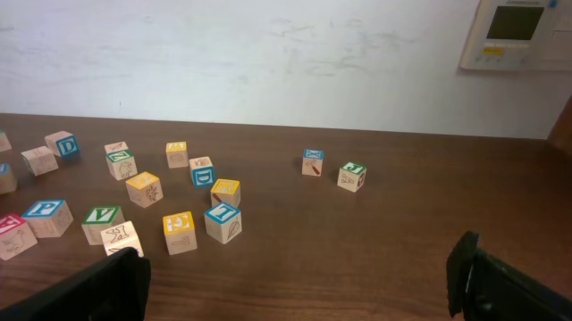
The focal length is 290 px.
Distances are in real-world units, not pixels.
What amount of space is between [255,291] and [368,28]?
49.0 cm

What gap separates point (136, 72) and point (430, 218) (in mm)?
596

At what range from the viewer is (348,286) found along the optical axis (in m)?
0.29

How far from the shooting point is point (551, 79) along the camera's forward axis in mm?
576

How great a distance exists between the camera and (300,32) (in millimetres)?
545

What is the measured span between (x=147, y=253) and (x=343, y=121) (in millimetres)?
464

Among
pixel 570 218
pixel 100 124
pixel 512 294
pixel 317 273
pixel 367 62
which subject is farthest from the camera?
pixel 100 124

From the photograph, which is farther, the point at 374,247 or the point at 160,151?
the point at 160,151

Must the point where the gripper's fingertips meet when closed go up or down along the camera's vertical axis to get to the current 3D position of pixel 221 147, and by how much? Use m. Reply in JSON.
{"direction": "up", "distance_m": 0.057}

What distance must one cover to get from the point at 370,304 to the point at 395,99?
1.481 ft

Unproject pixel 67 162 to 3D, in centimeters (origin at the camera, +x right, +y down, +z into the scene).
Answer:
(-35.3, 0.5, 46.9)

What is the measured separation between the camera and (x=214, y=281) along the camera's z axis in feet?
0.94

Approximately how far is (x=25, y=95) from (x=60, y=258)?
20.24 inches

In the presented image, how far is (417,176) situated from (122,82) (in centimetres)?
60.2

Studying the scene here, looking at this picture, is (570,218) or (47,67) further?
(47,67)

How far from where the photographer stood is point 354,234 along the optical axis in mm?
353

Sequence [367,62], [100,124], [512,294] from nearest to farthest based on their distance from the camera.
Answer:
[512,294], [367,62], [100,124]

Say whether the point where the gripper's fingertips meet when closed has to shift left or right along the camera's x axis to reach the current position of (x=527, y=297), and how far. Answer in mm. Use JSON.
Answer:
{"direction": "right", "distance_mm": 54}

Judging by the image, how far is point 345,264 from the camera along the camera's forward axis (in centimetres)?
31.2

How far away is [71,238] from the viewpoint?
1.072ft

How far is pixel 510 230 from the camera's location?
1.220ft

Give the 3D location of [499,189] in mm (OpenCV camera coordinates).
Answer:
(342, 48, 455)

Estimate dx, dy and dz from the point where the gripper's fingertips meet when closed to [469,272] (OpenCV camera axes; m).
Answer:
(0.053, -0.002, -0.013)

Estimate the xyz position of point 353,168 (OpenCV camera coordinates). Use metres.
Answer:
(0.104, 0.013, 0.432)

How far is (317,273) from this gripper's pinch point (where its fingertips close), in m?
0.22

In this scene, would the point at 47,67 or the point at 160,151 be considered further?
the point at 47,67

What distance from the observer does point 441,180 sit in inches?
18.56
